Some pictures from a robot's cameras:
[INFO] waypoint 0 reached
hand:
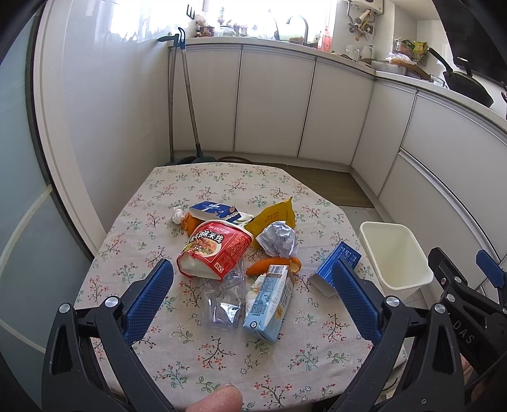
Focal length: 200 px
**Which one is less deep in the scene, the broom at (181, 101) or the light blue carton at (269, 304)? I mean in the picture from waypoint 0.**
the light blue carton

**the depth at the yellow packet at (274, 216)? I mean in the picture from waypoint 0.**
around 421 millimeters

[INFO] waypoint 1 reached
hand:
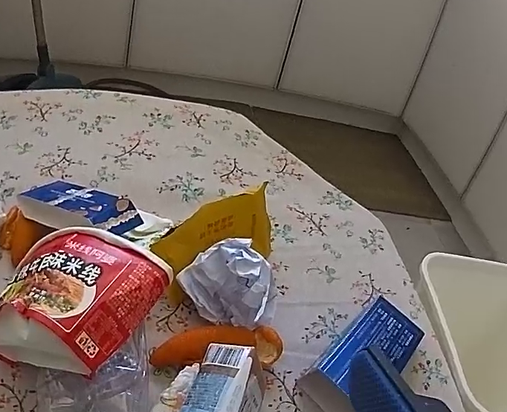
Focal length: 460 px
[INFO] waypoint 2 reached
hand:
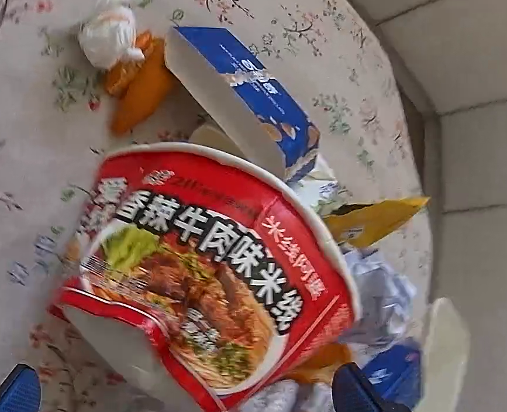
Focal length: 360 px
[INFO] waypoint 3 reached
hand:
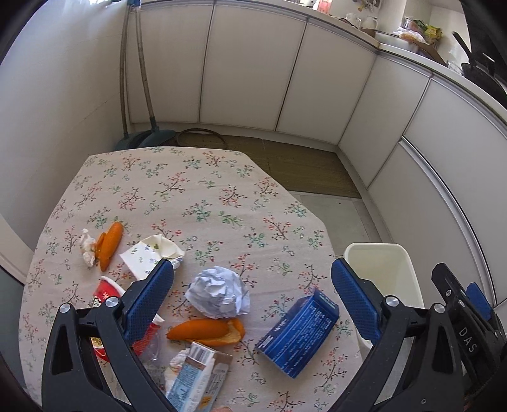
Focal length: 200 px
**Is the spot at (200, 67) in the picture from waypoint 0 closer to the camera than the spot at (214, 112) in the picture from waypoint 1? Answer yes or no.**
no

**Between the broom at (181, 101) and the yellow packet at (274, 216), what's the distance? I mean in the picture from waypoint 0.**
around 943 millimeters

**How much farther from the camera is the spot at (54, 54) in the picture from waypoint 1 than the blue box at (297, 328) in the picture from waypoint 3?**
851 millimeters

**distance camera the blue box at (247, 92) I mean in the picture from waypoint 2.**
around 179 millimeters

